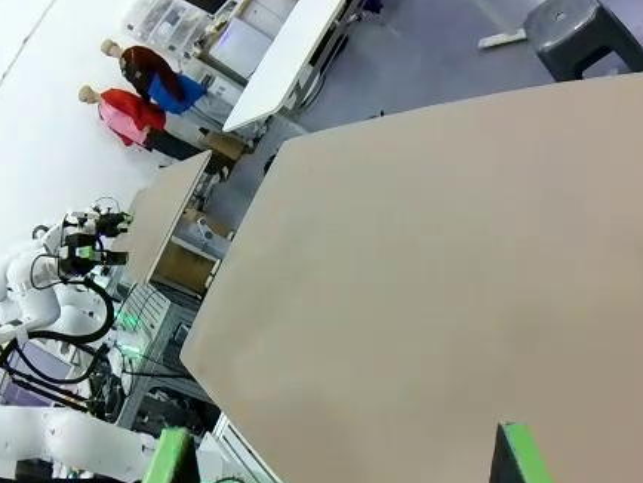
What's the camera depth reading for point [405, 28]? Tell me briefly.
It's 346 centimeters away.
What's the as-the-crow-flies distance from point [188, 48] to point [460, 27]? Tell me briefly.
Close to 271 centimeters.
Range to point [460, 27]? Tell me briefly.
I'd estimate 284 centimeters.
Work out which of point [322, 126] and point [354, 21] is closer to the camera. Tell me briefly.
That would be point [322, 126].
Measure point [61, 144] to point [405, 28], straight line. Tell me briefly.
Around 289 centimeters.
